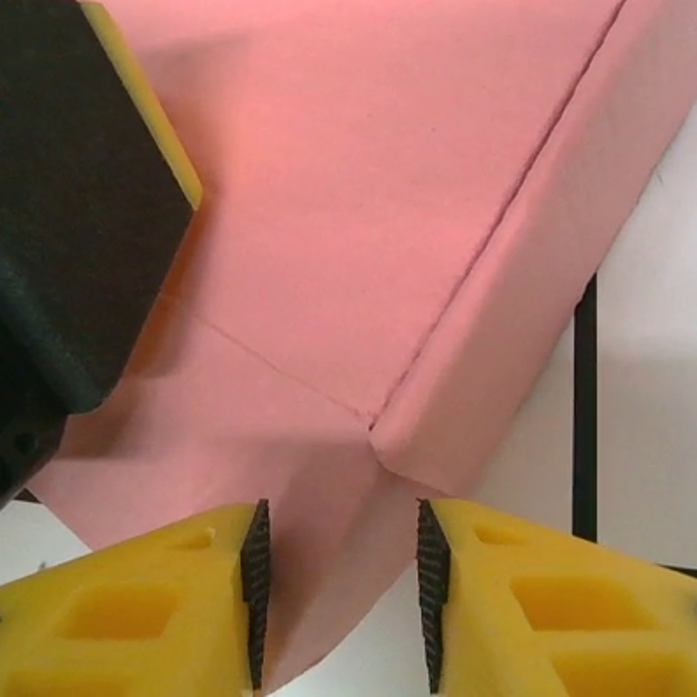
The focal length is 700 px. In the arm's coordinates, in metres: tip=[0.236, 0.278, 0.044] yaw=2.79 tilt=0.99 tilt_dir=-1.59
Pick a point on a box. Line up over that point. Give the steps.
Box: at (348, 118)
Going straight down, the gripper lands at: (346, 539)
Error right in the image ≈ 0.004 m
Error up in the image ≈ 0.063 m
Image right, in the arm's axes = (cos(yaw), sin(yaw)) = (cos(2.79), sin(2.79)) = (-0.939, 0.344)
Image up, in the arm's axes = (-sin(yaw), cos(yaw)) = (-0.344, -0.939)
Move = error right × image right + error up × image up = 0.004 × (-0.939, 0.344) + 0.063 × (-0.344, -0.939) = (-0.025, -0.058) m
Target = tip + move = (0.236, 0.278) + (-0.025, -0.058) = (0.211, 0.220) m
Distance to move = √((-0.025)² + (-0.058)²) = 0.063 m
Lined up already (within 0.02 m)? 0.063 ≥ 0.02, so no
